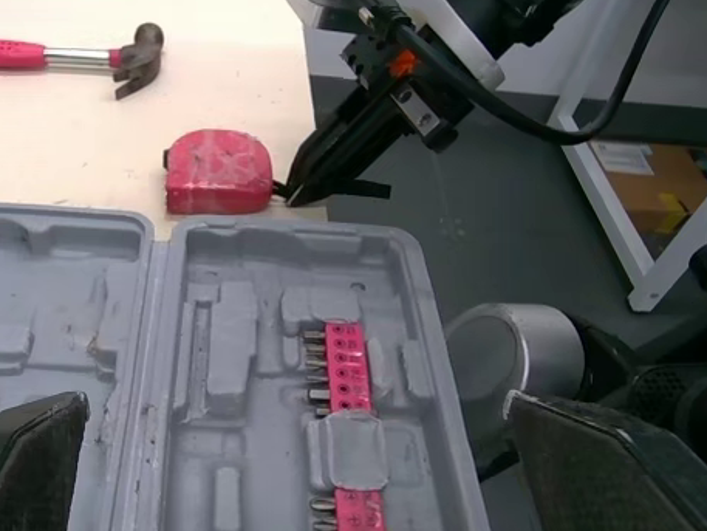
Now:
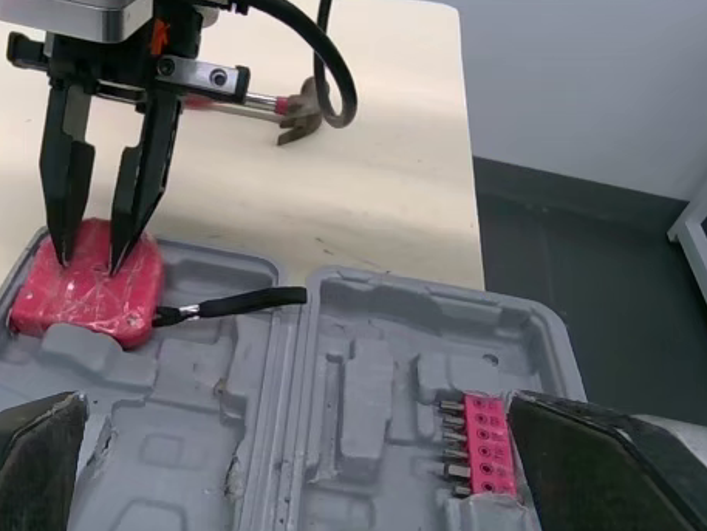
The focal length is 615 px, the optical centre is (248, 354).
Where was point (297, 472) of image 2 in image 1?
[162, 415]
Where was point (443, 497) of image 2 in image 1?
[306, 420]
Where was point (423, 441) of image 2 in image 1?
[289, 372]
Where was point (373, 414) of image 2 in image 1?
[238, 351]
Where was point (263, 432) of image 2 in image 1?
[131, 382]
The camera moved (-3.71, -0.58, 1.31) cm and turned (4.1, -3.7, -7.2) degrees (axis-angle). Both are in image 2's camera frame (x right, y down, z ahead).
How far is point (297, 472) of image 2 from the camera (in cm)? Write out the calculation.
Same point in image 1: (162, 415)
Lens distortion: small
Without the rotation = (162, 415) rotated by (-4.1, 3.7, 7.2) degrees = (192, 450)
Parallax in x = 192 - 297 = -105 px
Pixels from centre = 192 - 248 = -56 px
Depth = (focal length × move right - pixels from centre × move ahead) / parallax = (615 × (-3.71) - (-56) × 1.31) / (-105) = (-2281.65 - (-73.36)) / (-105) = -2208.29 / (-105) = 21.0 cm
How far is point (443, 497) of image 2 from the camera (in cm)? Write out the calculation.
Same point in image 1: (306, 420)
Lens distortion: small
Without the rotation = (306, 420) rotated by (-4.1, 3.7, 7.2) degrees = (335, 475)
Parallax in x = 335 - 443 = -108 px
Pixels from centre = 335 - 248 = 87 px
Depth = (focal length × move right - pixels from centre × move ahead) / parallax = (615 × (-3.71) - 87 × 1.31) / (-108) = (-2281.65 - 113.97) / (-108) = -2395.62 / (-108) = 22.2 cm
